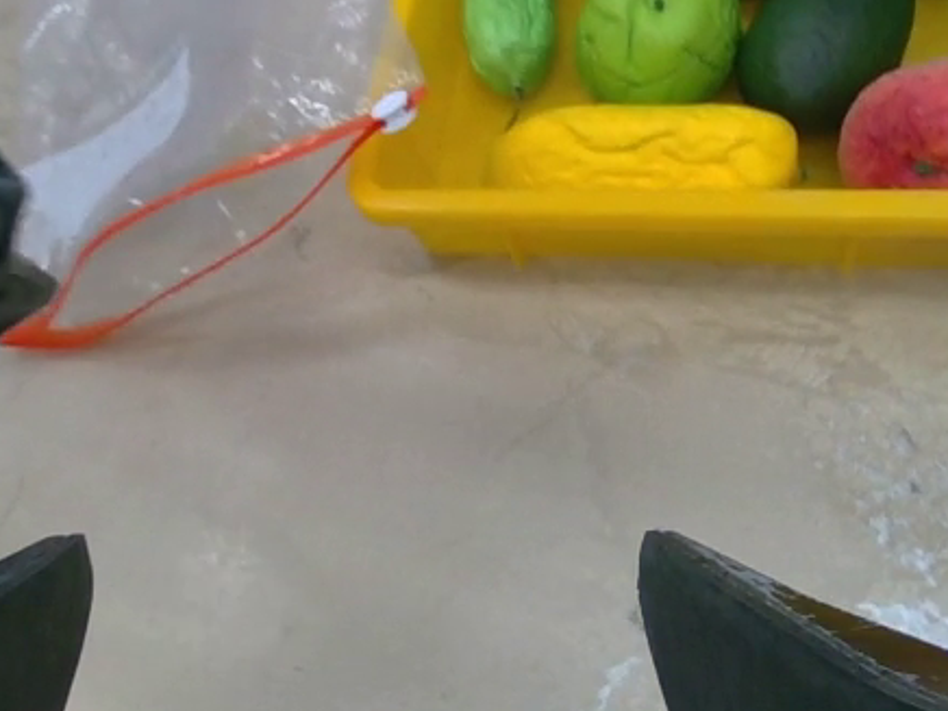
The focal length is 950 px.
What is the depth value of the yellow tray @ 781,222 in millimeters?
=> 317 mm
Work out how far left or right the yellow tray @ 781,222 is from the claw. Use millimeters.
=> right: 143 mm
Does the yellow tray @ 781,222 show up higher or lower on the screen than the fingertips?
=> higher
